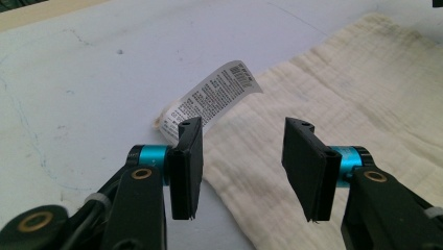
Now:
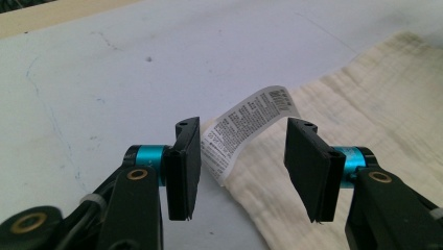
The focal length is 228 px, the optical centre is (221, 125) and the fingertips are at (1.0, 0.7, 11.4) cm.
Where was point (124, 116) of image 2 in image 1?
[94, 105]
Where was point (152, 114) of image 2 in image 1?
[122, 102]
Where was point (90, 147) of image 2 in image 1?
[57, 136]
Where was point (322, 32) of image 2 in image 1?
[292, 18]
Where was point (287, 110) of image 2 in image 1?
[250, 86]
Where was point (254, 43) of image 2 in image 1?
[225, 31]
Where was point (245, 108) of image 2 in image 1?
[208, 87]
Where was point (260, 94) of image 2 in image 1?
[221, 71]
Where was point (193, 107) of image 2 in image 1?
[163, 94]
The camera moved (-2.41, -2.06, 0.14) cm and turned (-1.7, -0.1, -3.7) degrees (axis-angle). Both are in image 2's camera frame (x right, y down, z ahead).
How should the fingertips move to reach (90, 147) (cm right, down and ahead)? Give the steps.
Match in image 1: (57, 136)
Lens distortion: small
Corrected for the turn = (57, 136) rotated by (1.7, 0.1, 3.7) degrees = (58, 119)
Parallax in x = 58 - 90 = -32 px
Pixels from centre = 58 - 221 = -163 px
Depth = (focal length * move right - pixels from centre * move ahead) / parallax = (228 * (-2.41) - (-163) * 0.14) / (-32) = (-549.48 - (-22.82)) / (-32) = -526.66 / (-32) = 16.5 cm
Right of the camera = (x - centre x) * depth / focal length = (90 - 221) * 16.5 / 228 = -9.5 cm
Down from the camera = (y - centre y) * depth / focal length = (147 - 125) * 16.5 / 228 = 1.6 cm
Offset = (right, down, depth) - fingertips = (-9.5, 1.6, 16.5) - (1.0, 0.7, 11.4) = (-10.5, 0.9, 5.1) cm
Would closing now pinch that exact spot? no
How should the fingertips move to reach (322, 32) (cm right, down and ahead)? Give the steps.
Match in image 1: (292, 18)
Lens distortion: small
Corrected for the turn = (292, 18) rotated by (1.7, 0.1, 3.7) degrees = (301, 14)
Parallax in x = 301 - 322 = -21 px
Pixels from centre = 301 - 221 = 80 px
Depth = (focal length * move right - pixels from centre * move ahead) / parallax = (228 * (-2.41) - 80 * 0.14) / (-21) = (-549.48 - 11.2) / (-21) = -560.68 / (-21) = 26.7 cm
Right of the camera = (x - centre x) * depth / focal length = (322 - 221) * 26.7 / 228 = 11.8 cm
Down from the camera = (y - centre y) * depth / focal length = (32 - 125) * 26.7 / 228 = -10.9 cm
Offset = (right, down, depth) - fingertips = (11.8, -10.9, 26.7) - (1.0, 0.7, 11.4) = (10.8, -11.6, 15.3) cm
Would closing now pinch that exact spot? no
